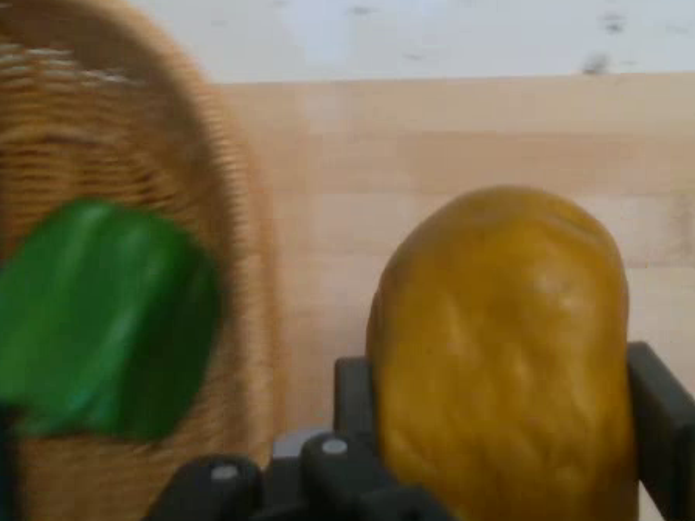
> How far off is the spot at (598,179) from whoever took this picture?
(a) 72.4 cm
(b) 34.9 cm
b
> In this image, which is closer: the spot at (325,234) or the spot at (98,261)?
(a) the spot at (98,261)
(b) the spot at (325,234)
a
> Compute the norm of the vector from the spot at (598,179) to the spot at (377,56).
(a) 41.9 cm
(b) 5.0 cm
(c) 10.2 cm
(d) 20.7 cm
c
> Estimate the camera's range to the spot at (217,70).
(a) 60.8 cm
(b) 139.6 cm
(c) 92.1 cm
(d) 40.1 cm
d
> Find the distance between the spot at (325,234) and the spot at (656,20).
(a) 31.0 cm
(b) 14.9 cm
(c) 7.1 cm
b
